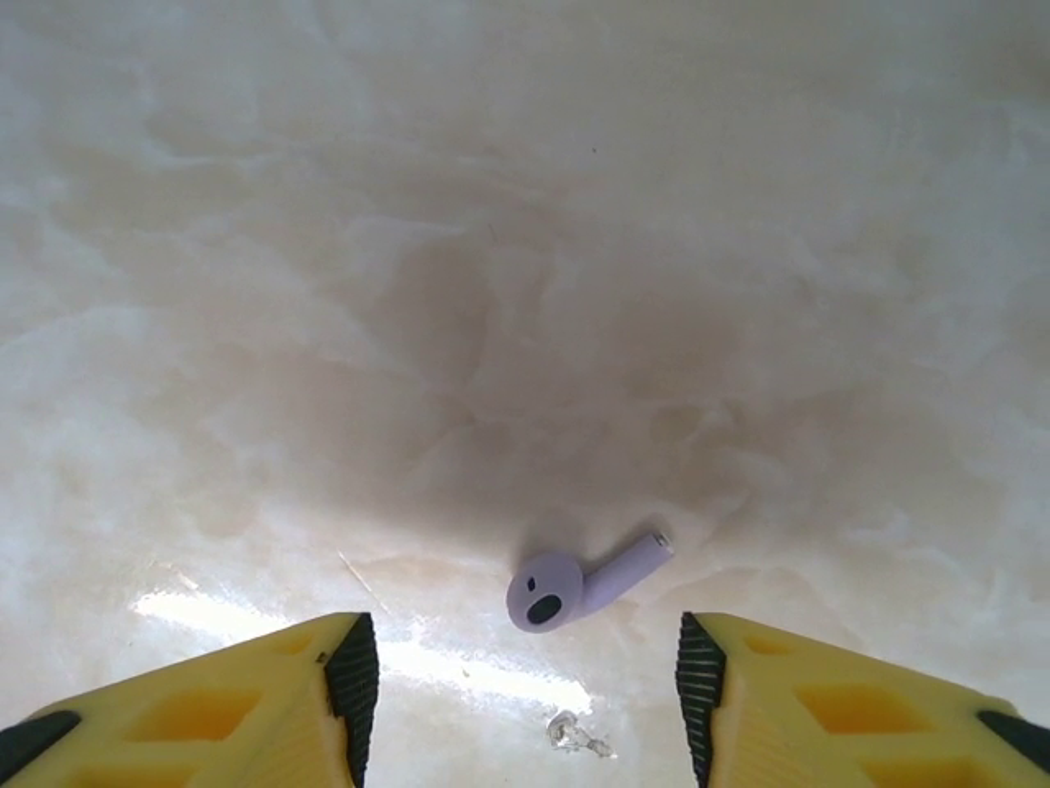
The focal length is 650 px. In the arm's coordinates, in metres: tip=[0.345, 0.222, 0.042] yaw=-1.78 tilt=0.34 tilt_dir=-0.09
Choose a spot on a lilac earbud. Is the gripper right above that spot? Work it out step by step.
Lilac earbud: pixel (552, 595)
Spot straight below the gripper: (534, 565)
Error right in the image ≈ 0.003 m
Error up in the image ≈ -0.004 m
Image right, in the arm's axes = (cos(yaw), sin(yaw)) = (cos(-1.78), sin(-1.78)) = (-0.208, -0.978)
Image up, in the arm's axes = (-sin(yaw), cos(yaw)) = (0.978, -0.208)
Move = error right × image right + error up × image up = 0.003 × (-0.208, -0.978) + (-0.004) × (0.978, -0.208) = (-0.005, -0.002) m
Goal = tip + move = (0.345, 0.222) + (-0.005, -0.002) = (0.340, 0.220) m
Length of the move = √((-0.005)² + (-0.002)²) = 0.005 m
Lined up (within 0.02 m)? 0.005 < 0.02, so yes
